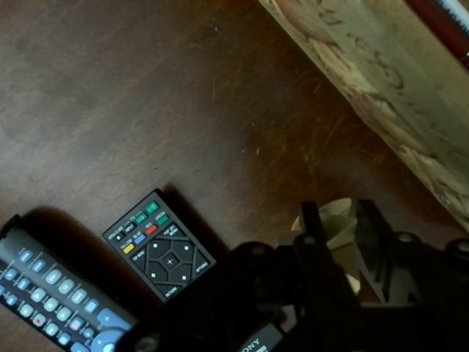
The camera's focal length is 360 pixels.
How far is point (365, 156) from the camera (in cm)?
23.3
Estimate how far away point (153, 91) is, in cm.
22.7
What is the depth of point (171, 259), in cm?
22.1
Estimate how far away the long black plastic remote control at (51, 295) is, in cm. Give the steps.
True size ≈ 4.3 cm
Edges: (28, 322), (72, 272)
Apparent size = √((72 − 28)² + (322 − 272)²) = 67 px
Distance from the camera = focal length × true size ÷ apparent size = 360 × 4.3 ÷ 67 = 23.1 cm
